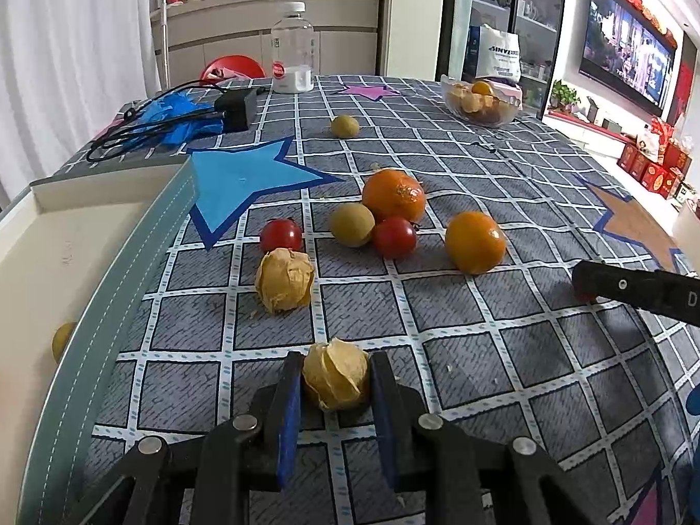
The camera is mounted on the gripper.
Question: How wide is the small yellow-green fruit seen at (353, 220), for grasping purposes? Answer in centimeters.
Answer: 2.4 cm

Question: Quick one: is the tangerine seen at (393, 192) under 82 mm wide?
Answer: yes

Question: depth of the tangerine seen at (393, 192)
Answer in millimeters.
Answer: 174 mm

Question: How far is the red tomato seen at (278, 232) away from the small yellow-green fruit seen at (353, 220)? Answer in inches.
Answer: 1.6 in

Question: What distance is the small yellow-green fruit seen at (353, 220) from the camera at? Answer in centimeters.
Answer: 16.8 cm

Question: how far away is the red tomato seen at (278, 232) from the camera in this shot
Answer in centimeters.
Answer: 16.1 cm

